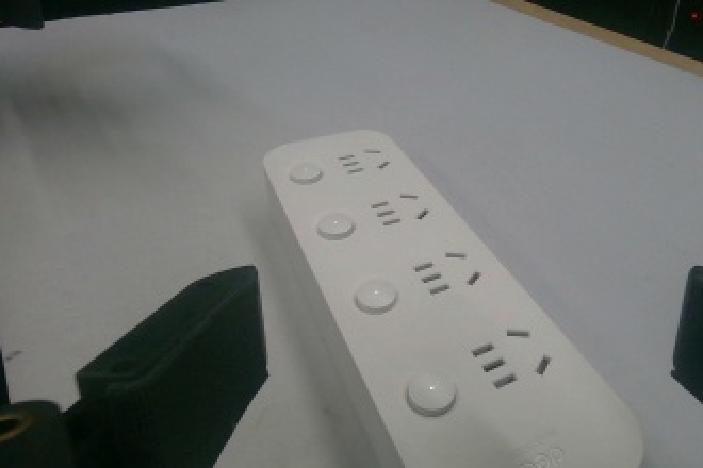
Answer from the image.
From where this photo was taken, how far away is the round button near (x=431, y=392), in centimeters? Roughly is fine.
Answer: approximately 14 cm
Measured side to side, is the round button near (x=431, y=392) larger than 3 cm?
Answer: no
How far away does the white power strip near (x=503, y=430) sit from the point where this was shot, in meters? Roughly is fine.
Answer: approximately 0.13 m
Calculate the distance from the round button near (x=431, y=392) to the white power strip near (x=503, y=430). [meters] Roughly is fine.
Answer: approximately 0.02 m
